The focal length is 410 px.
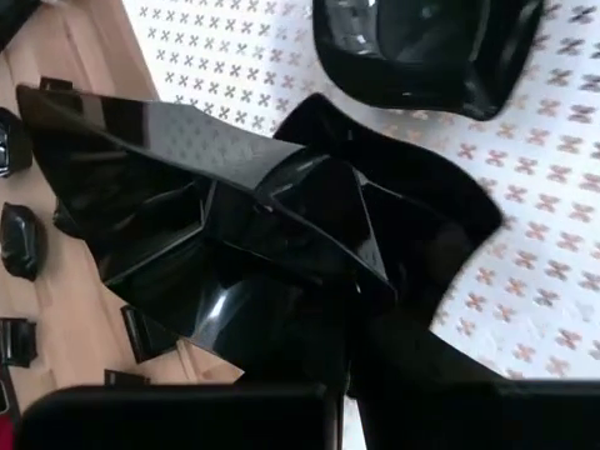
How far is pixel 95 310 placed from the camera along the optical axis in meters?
0.47

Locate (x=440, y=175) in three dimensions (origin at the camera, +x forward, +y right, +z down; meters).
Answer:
(0.130, 0.046, -0.016)

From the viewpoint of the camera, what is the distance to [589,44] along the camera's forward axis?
0.463 feet

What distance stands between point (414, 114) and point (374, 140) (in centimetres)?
4.3

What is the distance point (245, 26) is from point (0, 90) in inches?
20.89

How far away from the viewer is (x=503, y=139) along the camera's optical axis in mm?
155

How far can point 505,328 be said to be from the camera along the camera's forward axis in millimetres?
153

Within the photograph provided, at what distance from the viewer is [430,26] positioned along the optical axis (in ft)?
0.46

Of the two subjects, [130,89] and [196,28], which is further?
[130,89]

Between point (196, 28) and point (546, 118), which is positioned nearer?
point (546, 118)

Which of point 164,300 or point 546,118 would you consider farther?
point 546,118

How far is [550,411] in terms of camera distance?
35mm

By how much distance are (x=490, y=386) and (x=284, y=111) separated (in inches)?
7.01

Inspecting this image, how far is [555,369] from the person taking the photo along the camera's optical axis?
146mm

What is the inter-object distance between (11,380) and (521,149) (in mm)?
669

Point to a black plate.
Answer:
[215, 214]

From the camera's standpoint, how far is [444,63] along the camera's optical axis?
137mm

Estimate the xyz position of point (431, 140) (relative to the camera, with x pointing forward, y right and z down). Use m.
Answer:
(0.166, 0.055, -0.035)
